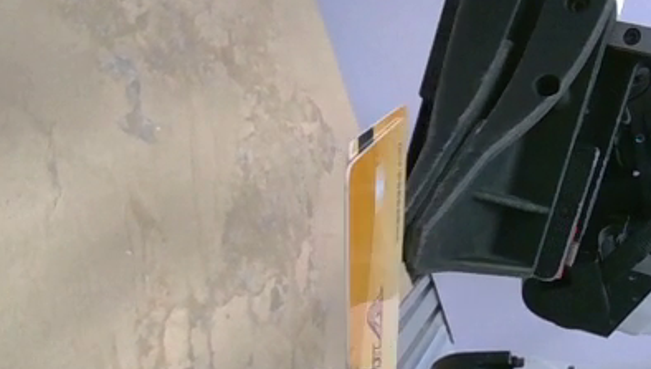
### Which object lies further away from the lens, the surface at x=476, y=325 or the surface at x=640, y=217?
surface at x=476, y=325

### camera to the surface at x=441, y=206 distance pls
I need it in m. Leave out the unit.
0.190

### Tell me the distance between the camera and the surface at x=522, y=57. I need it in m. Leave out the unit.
0.232

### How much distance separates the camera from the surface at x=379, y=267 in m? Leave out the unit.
0.152

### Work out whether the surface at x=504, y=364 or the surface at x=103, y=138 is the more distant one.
surface at x=504, y=364

